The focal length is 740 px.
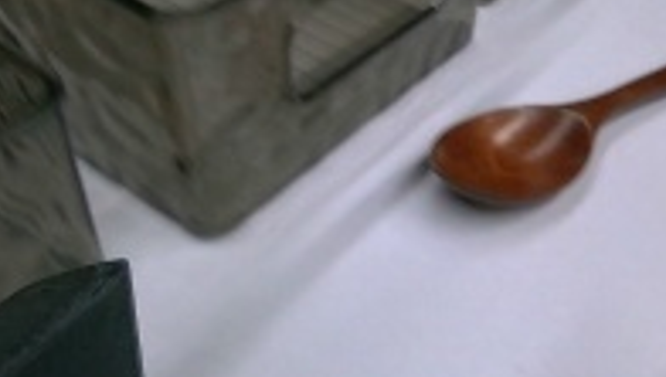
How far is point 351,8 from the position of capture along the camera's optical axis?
12.57 inches

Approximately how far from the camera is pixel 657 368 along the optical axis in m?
0.196

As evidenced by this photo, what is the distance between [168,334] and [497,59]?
172 millimetres

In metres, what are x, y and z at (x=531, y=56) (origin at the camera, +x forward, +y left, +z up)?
(0.301, -0.083, 0.055)

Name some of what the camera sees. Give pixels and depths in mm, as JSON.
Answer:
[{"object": "trays", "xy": [225, 35], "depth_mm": 188}, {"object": "wooden spoon", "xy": [565, 137], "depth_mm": 242}]

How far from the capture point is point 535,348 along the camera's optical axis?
7.95 inches

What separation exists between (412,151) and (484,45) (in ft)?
0.241

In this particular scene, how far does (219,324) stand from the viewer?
20.9 cm

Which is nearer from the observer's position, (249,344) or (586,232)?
(249,344)

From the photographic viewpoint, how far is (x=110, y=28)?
19.2 cm

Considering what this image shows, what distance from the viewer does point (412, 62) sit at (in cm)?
27.2

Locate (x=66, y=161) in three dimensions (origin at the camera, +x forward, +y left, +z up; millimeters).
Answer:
(165, 55, 5)

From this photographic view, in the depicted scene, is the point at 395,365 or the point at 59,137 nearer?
the point at 59,137

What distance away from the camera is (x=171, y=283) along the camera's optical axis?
0.220 meters

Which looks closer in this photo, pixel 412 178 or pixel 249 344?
pixel 249 344

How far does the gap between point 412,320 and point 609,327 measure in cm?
5.8

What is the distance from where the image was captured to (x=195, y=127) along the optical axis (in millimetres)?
199

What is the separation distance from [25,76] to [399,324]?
112 millimetres
